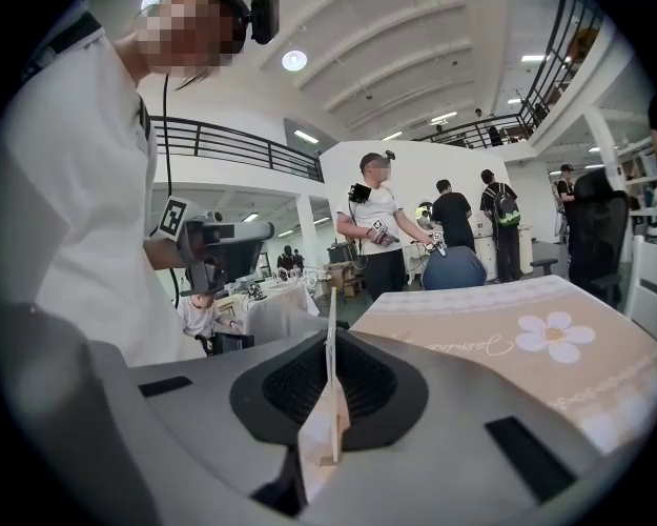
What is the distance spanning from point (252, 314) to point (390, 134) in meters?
8.562

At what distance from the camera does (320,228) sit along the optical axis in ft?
22.278

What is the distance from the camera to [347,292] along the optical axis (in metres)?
2.926

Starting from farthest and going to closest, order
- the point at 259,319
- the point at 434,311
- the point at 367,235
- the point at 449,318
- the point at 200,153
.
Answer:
1. the point at 200,153
2. the point at 367,235
3. the point at 259,319
4. the point at 434,311
5. the point at 449,318

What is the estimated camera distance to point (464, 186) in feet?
6.922

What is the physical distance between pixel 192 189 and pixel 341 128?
604.9 centimetres

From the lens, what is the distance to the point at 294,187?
128.24 inches

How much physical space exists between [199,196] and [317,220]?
4447 millimetres

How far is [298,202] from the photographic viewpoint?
11.475 ft

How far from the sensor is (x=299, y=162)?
3.841 metres

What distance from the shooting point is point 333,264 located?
318.0cm

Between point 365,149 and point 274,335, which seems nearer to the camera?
point 274,335

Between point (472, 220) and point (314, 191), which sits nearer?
point (472, 220)

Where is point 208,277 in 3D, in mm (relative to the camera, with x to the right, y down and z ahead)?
(-179, 22, 208)

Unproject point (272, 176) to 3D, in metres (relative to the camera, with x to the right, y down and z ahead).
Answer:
(-1.123, -1.717, 2.840)

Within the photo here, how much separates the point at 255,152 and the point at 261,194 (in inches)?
37.16

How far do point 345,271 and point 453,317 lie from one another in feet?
8.267

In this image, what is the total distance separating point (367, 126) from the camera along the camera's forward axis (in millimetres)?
5654

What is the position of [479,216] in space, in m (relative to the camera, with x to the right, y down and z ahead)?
(2.609, -0.788, 2.027)

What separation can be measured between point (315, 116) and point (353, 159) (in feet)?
9.379

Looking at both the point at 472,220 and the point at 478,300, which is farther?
the point at 472,220

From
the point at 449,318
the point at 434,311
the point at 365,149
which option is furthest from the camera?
the point at 365,149

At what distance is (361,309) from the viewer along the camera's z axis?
2.314 meters
